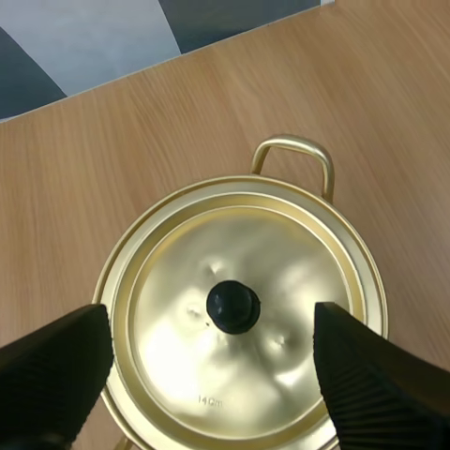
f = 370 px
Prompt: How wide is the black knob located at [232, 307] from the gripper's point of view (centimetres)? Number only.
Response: 3.0

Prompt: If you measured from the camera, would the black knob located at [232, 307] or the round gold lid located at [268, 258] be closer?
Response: black knob

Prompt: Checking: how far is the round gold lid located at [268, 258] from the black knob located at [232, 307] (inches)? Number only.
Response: 1.9

